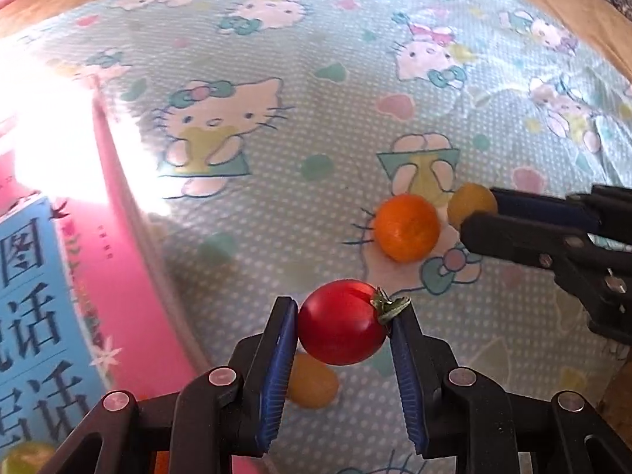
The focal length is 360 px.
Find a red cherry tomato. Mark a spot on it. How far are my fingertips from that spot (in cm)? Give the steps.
Where the fingertips would meet: at (346, 309), depth ≈ 13.1 cm
Red cherry tomato: at (339, 327), depth ≈ 10.8 cm
Ahead = object depth - fingertip depth = 10.8 - 13.1 = -2.3 cm
Right of the fingertips ≈ -0.2 cm
Down from the fingertips ≈ 0.0 cm
Distance = sqrt(ahead^2 + right^2 + down^2) = sqrt((-2.3)^2 + (-0.2)^2 + 0.0^2) = 2.3 cm
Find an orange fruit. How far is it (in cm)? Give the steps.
Position in the image: (407, 227)
Opposite edges: (382, 203), (430, 251)
Size in pixels = sqrt((430 - 382)^2 + (251 - 203)^2) = 68 px
Actual size ≈ 3.8 cm
Distance from the camera = focal length * actual size / size in pixels = 360 * 3.8 / 68 = 20.1 cm
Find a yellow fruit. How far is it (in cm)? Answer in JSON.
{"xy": [472, 198], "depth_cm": 15.4}
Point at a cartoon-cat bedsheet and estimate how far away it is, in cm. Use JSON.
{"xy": [290, 88], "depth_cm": 26.5}
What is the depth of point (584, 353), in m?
0.18
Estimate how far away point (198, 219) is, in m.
0.20
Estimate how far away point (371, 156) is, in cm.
24.2
